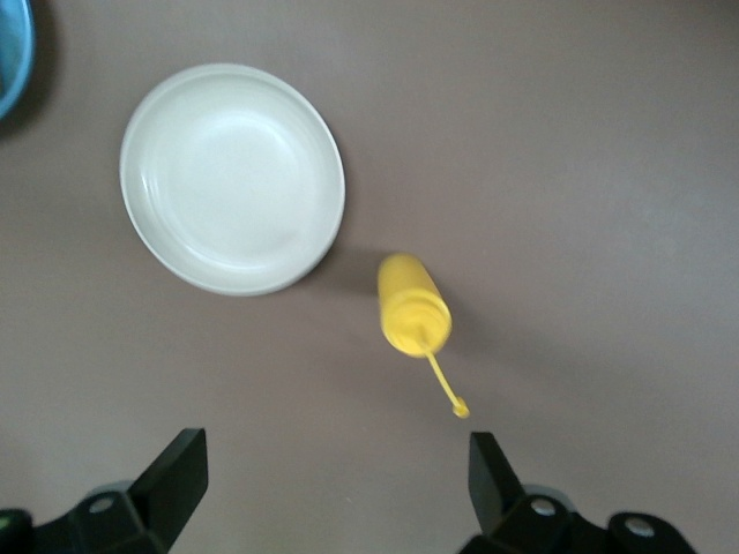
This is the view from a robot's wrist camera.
With the camera held level facing north, which way from centre lies the blue plate near x=21, y=37, west or east?
a: east
b: west
b
After exchanging the two side halves of this picture, would the left half contain the part of the blue plate near x=21, y=37?
a: yes
b: no
b
Would turning the camera right reduce the error in centring the cream-white plate near x=232, y=173?
a: no
b: yes
a
